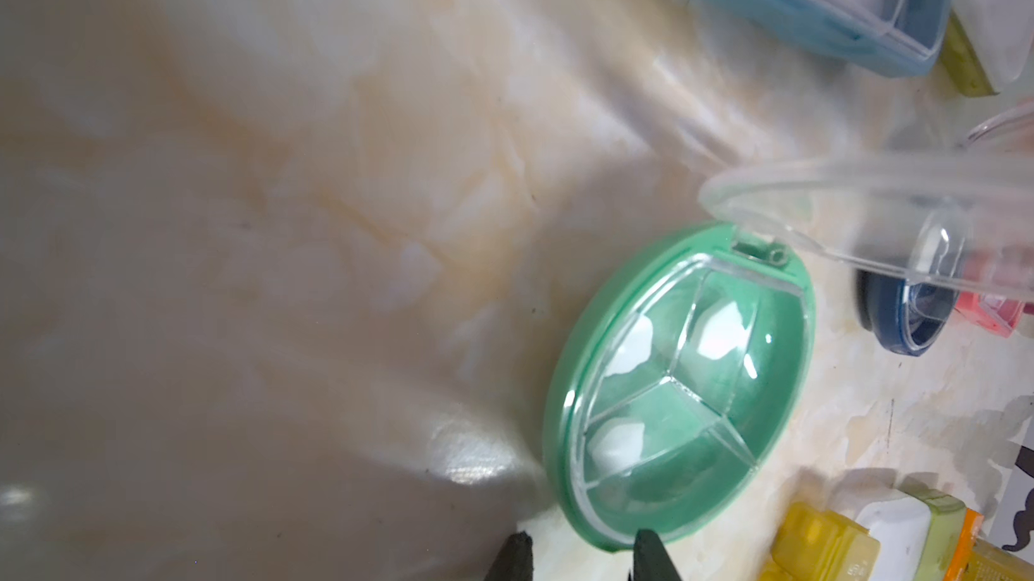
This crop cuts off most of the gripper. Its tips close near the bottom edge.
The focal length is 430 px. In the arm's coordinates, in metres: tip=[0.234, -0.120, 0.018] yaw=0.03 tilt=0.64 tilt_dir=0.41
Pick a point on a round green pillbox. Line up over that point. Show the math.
Round green pillbox: pixel (680, 382)
Where the gripper would land: (557, 545)
Error right in the picture ≈ 0.029 m
Error up in the picture ≈ 0.035 m
Picture right, in the arm's axes = (cos(yaw), sin(yaw)) = (cos(0.03), sin(0.03)) = (1.000, 0.030)
Picture up, in the arm's axes = (-sin(yaw), cos(yaw)) = (-0.030, 1.000)
Move = error right · picture right + error up · picture up = 0.029 · (1.000, 0.030) + 0.035 · (-0.030, 1.000) = (0.028, 0.036) m
Goal = tip + move = (0.234, -0.120) + (0.028, 0.036) = (0.262, -0.084) m
Length of the move = √(0.028² + 0.036²) = 0.046 m
Lined up before moving (within 0.02 m)? 0.046 ≥ 0.02, so no
